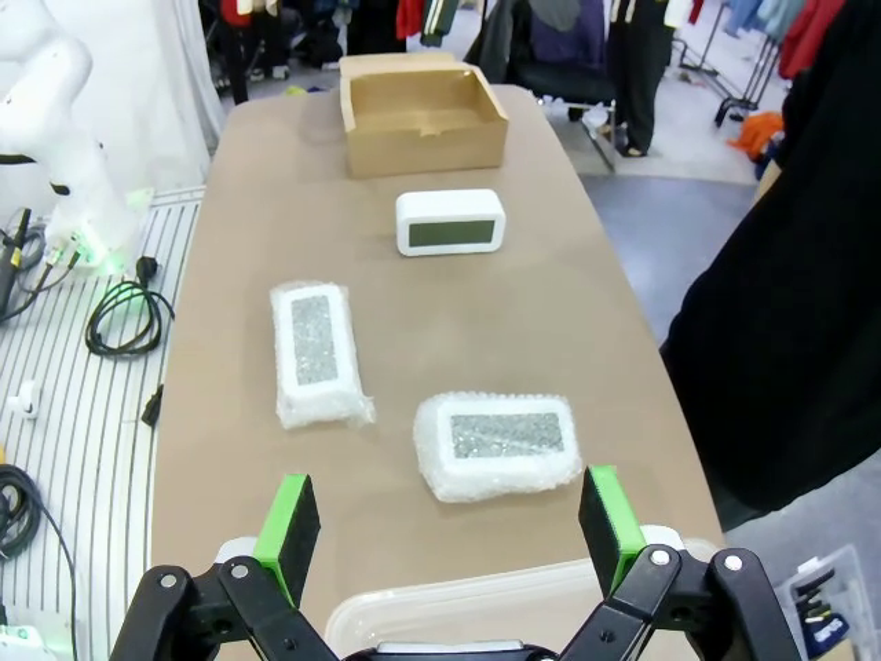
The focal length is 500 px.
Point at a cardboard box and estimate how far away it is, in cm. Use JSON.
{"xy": [420, 110], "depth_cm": 84.6}
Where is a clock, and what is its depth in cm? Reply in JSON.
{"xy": [438, 221], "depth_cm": 60.0}
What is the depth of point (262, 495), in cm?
46.4
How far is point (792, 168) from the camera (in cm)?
44.0
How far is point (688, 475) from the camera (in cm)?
49.7
